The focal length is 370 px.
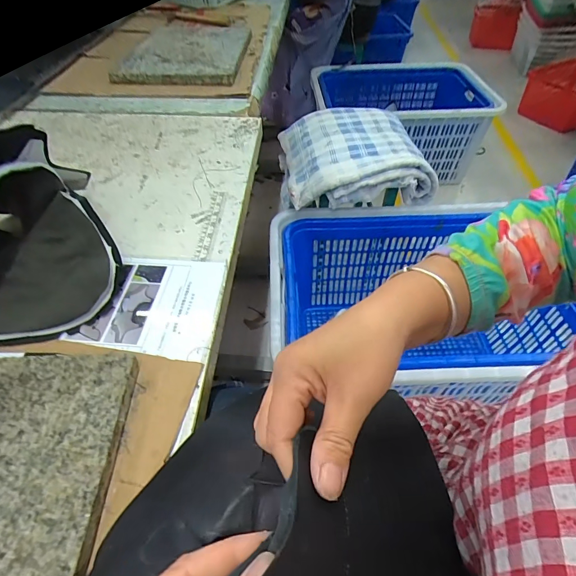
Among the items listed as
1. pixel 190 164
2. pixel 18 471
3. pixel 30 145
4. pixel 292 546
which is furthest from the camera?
pixel 190 164

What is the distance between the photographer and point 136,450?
340 millimetres

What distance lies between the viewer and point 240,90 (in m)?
0.850

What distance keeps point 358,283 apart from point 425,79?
4.560ft

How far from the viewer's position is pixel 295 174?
1.100 meters

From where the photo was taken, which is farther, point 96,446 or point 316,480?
point 96,446

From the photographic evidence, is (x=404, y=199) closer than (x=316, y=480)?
No

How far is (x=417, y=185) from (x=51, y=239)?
96.0 cm

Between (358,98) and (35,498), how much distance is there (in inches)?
92.54

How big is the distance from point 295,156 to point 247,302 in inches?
21.53

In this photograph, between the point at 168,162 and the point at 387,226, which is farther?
the point at 387,226

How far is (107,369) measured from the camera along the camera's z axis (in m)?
0.366

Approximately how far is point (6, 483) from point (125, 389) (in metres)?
0.111

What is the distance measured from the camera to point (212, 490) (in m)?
0.266

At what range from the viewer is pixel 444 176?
6.088 feet

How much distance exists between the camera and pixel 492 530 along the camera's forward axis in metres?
0.172

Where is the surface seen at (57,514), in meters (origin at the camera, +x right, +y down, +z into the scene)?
(-0.180, 0.177, 0.285)

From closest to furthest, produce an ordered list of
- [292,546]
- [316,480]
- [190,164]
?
[292,546] < [316,480] < [190,164]

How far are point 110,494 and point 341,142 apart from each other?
3.535ft

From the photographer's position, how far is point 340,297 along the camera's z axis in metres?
1.344

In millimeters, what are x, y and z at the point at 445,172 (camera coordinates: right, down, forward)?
(792, -579, 1840)

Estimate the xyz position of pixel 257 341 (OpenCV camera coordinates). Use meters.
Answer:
(-0.107, 0.188, 1.293)

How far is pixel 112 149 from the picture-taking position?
69.5 cm
